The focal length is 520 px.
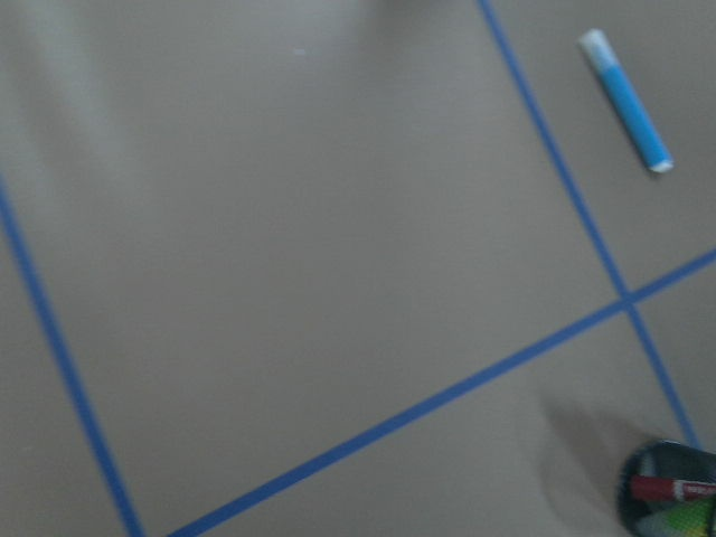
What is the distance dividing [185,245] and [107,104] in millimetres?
119

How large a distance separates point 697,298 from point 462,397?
21.4cm

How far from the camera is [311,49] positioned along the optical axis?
406 mm

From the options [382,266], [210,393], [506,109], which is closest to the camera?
[210,393]

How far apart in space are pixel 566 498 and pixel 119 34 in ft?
1.588

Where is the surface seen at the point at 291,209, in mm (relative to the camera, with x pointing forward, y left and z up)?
(390, 50, 46)

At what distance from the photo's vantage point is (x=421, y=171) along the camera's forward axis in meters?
0.406

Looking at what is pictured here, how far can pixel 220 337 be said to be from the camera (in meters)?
0.374

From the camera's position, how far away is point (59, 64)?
0.380 metres

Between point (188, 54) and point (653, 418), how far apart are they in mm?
457

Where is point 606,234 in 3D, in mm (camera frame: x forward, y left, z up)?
(418, -200, 29)

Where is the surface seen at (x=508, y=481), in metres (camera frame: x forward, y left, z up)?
(0.387, -0.112, -0.157)

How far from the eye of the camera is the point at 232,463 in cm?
36.5

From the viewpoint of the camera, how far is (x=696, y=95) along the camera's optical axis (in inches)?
17.37

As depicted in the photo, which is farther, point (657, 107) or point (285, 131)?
point (657, 107)

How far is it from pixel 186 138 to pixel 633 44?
1.239 ft

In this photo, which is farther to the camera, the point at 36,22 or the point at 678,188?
the point at 678,188

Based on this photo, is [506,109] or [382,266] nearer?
[382,266]

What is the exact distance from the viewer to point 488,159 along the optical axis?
0.413 meters

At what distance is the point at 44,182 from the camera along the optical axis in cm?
37.0

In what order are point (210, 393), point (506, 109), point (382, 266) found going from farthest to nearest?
point (506, 109) → point (382, 266) → point (210, 393)

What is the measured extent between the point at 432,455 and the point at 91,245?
29.0 cm

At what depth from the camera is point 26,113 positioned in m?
0.374
